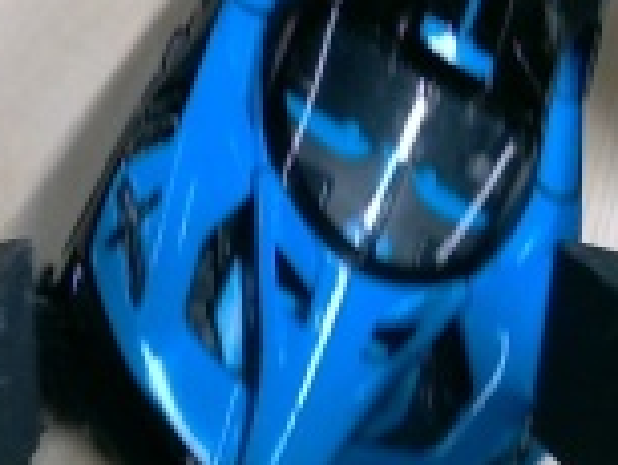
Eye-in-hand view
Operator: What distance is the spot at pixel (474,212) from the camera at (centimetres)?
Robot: 12.3 cm
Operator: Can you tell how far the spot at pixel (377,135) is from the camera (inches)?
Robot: 4.8 in
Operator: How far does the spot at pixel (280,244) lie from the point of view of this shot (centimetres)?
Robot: 11.1 cm
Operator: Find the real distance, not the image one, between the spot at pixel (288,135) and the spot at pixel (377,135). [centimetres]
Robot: 1.3 cm
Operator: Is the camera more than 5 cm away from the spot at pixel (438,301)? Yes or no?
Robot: yes
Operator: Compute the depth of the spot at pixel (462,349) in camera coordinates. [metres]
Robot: 0.110 m
